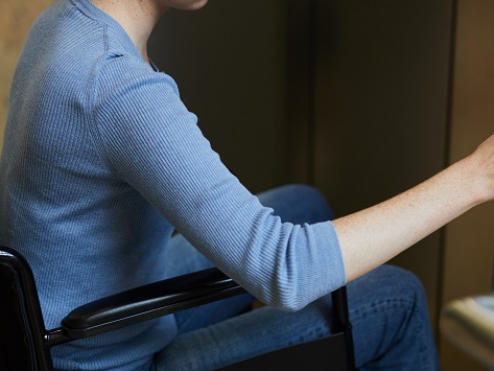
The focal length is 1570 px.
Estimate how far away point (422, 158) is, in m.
2.790
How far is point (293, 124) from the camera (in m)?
3.104
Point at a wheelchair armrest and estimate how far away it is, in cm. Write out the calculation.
Position in the image: (148, 302)
Edge pixels: (61, 325), (236, 283)
Apparent size = √((236 − 61)² + (325 − 283)²) = 180 px
True size ≈ 23.7 cm
Depth = focal length × true size / apparent size = 1570 × 23.7 / 180 = 206.7 cm
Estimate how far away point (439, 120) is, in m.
2.723
